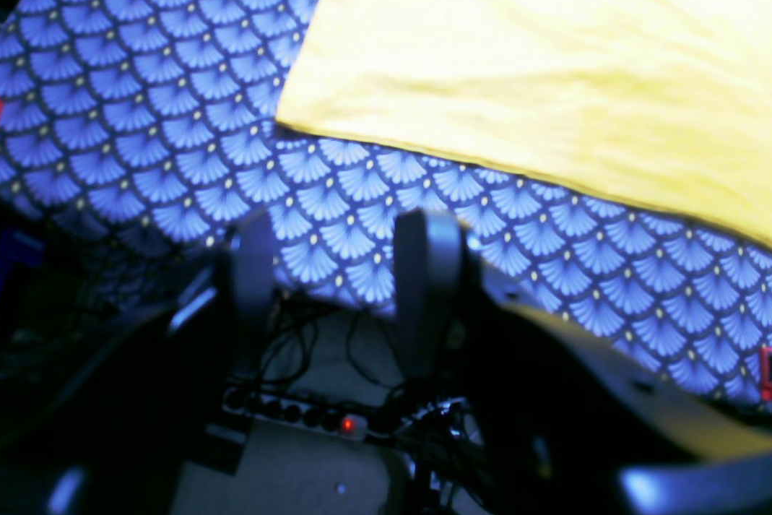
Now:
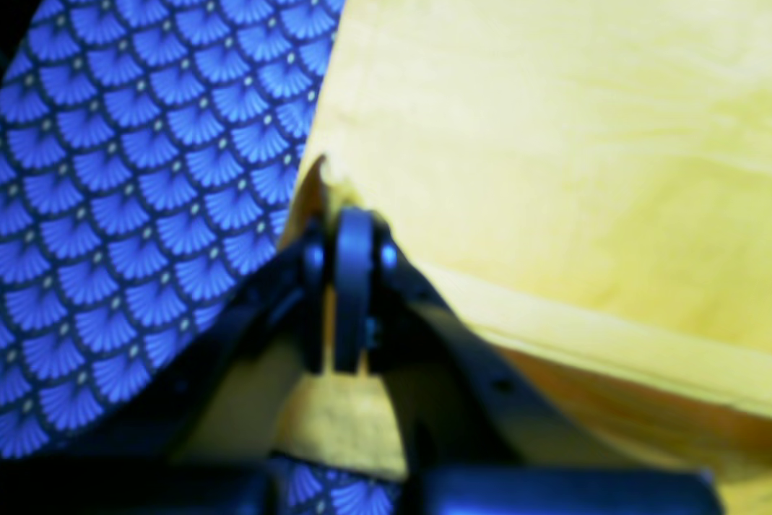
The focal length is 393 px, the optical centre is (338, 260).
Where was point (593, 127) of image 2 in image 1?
out of view
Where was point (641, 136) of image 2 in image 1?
out of view
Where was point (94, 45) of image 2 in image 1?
out of view
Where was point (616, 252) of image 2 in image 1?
out of view
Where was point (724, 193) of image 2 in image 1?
out of view
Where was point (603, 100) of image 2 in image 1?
out of view
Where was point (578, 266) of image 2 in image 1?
out of view
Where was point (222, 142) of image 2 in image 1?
out of view
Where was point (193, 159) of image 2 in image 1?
out of view
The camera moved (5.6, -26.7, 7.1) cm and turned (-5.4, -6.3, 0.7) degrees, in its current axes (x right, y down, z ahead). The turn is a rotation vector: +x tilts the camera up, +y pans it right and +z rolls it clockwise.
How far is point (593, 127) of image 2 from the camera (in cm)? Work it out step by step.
In image 1: out of view, so can't triangulate
Estimated depth ≈ 21.3 cm
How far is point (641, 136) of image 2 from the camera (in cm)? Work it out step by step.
In image 1: out of view, so can't triangulate
Estimated depth ≈ 21.2 cm
